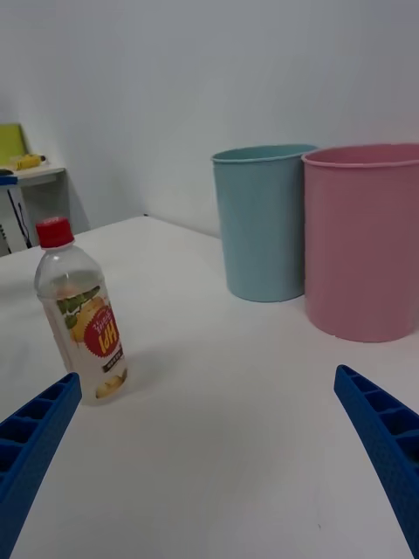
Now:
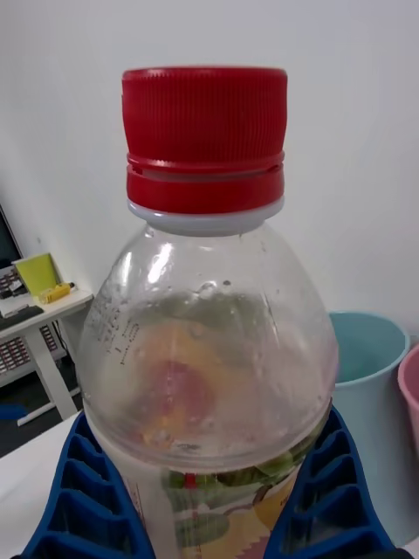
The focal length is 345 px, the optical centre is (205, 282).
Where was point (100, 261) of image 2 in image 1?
[77, 127]
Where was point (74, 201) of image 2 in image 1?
[56, 57]
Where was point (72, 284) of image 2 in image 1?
[43, 157]
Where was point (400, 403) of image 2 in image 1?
[303, 186]
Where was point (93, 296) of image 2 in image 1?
[65, 169]
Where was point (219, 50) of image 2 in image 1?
out of view
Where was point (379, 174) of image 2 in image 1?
[328, 18]
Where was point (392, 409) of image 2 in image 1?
[297, 188]
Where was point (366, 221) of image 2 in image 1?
[312, 64]
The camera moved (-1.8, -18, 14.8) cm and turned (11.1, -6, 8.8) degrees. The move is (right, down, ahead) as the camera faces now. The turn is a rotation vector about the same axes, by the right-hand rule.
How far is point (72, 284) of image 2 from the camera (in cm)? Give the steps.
In image 1: (43, 157)
Lens distortion: small
With the camera's turn undone = (43, 157) rotated by (-11.1, 6, -8.8) degrees = (80, 253)
Shift in y = 253 − 284 = -31 px
Pixels from centre = 253 − 282 = -29 px
Depth = (focal length × move down − pixels from centre × move ahead) / shift = (345 × (-18) − (-29) × 14.8) / (-31) = (-6210 − (-429.2)) / (-31) = -5780.8 / (-31) = 186.5 cm
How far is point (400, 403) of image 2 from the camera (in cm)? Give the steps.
In image 1: (303, 186)
Lens distortion: small
With the camera's turn undone = (303, 186) rotated by (-11.1, 6, -8.8) degrees = (328, 237)
Shift in y = 237 − 403 = -166 px
Pixels from centre = 237 − 282 = -45 px
Depth = (focal length × move down − pixels from centre × move ahead) / shift = (345 × (-18) − (-45) × 14.8) / (-166) = (-6210 − (-666)) / (-166) = -5544 / (-166) = 33.4 cm
